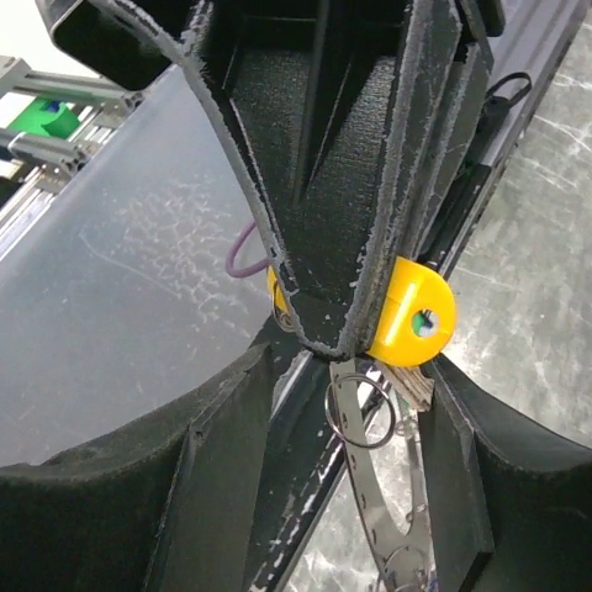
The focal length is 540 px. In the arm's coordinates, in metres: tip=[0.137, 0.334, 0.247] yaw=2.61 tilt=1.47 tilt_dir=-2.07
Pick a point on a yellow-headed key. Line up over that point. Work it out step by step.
Yellow-headed key: pixel (412, 316)
Where the gripper would land: (344, 360)
Gap right in the image: about 0.026 m
Gap up in the image: about -0.008 m, ignoring height (the point only appears above the landing spot because of the viewpoint)
Image right, in the arm's axes = (cos(yaw), sin(yaw)) = (cos(2.61), sin(2.61)) = (-0.862, 0.507)
Image up, in the arm's axes = (-sin(yaw), cos(yaw)) = (-0.507, -0.862)
Move = gap right * image right + gap up * image up = 0.026 * (-0.862, 0.507) + (-0.008) * (-0.507, -0.862) = (-0.018, 0.020) m
Goal = tip + move = (0.137, 0.334) + (-0.018, 0.020) = (0.119, 0.354) m
Distance to move = sqrt((-0.018)^2 + 0.020^2) = 0.027 m
Lined up before moving (within 0.02 m)? 0.027 >= 0.02, so no
